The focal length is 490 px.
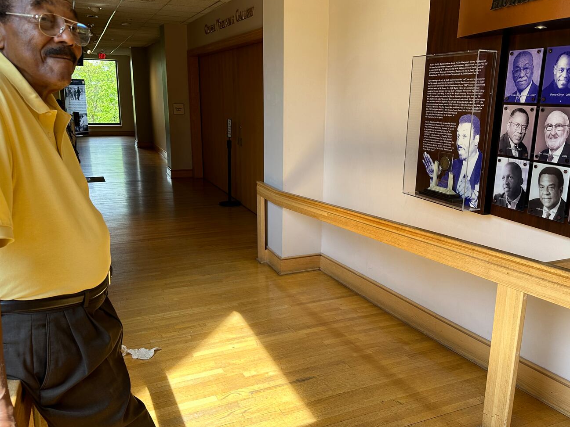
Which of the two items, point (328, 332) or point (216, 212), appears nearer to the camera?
point (328, 332)

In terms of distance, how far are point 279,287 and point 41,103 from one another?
11.2ft

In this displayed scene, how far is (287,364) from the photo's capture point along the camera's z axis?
124 inches

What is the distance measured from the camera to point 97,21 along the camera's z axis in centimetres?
979

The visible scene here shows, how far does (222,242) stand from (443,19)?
3.71 metres

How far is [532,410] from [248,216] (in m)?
5.16

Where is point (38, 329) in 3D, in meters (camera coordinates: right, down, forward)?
(-0.64, 0.30, 1.30)

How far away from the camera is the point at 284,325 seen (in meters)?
3.70

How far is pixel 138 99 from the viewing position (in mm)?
15614

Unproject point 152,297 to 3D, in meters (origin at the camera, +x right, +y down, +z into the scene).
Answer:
(-1.14, 0.72, 4.25)

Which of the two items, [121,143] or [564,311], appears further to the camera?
[121,143]

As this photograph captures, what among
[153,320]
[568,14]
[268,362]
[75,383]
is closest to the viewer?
[75,383]

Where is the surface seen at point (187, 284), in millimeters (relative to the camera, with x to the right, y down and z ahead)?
(-900, 659, 4546)

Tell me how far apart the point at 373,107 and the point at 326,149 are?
92cm

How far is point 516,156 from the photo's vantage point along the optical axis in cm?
265

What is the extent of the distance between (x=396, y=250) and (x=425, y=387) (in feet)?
4.16

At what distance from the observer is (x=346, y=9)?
4224 mm

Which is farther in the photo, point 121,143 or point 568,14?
point 121,143

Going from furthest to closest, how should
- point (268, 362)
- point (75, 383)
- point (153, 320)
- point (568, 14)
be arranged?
point (153, 320) → point (268, 362) → point (568, 14) → point (75, 383)

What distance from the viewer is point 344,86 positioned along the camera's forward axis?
14.3ft

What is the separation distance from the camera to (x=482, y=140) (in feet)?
9.17

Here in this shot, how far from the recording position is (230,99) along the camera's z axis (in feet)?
26.1

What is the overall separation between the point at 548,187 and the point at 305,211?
200 cm
